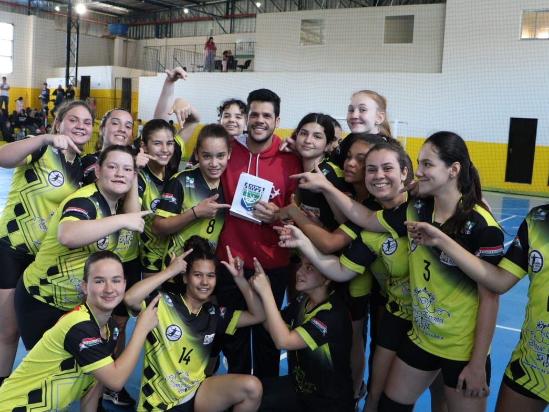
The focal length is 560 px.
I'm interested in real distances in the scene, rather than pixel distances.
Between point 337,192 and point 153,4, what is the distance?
3287cm

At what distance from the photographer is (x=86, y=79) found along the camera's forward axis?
3204 centimetres

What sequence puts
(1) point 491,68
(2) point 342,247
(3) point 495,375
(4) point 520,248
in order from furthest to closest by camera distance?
(1) point 491,68 → (3) point 495,375 → (2) point 342,247 → (4) point 520,248

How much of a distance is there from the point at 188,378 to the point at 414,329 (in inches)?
60.8

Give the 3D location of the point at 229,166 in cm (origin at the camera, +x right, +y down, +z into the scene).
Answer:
(-34, -30, 420)

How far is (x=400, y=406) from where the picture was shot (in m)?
3.23

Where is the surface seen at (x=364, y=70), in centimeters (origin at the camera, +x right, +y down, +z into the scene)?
(380, -571, 2396)

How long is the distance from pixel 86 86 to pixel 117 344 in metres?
30.6

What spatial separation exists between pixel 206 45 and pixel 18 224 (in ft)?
87.6

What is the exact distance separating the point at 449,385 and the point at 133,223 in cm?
205

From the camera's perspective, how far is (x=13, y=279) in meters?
3.89

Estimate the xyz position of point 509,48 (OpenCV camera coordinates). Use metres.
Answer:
(8.04, -5.39, 19.73)

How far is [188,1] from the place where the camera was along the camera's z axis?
32030 millimetres

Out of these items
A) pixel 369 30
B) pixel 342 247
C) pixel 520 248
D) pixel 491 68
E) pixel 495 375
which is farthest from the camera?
pixel 369 30

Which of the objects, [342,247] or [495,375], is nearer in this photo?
[342,247]

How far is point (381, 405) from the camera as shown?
3294mm

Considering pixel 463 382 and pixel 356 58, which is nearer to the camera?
pixel 463 382

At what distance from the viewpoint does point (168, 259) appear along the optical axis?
4106 millimetres

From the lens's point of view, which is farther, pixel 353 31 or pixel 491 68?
pixel 353 31

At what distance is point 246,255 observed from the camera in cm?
404

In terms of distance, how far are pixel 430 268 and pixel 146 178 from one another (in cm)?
232

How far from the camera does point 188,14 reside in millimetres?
33672

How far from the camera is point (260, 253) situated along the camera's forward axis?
13.3ft
